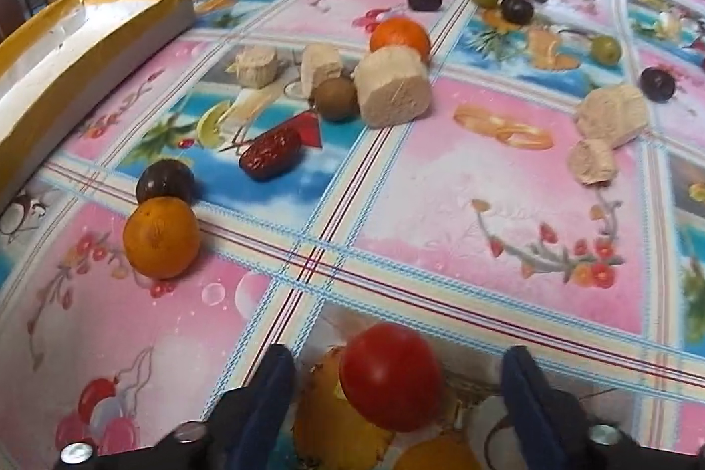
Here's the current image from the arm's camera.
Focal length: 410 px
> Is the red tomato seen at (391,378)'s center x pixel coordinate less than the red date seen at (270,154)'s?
No.
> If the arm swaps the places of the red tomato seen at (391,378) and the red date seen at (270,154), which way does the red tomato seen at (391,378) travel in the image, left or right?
Left.
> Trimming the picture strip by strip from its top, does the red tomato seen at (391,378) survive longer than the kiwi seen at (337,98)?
Yes.
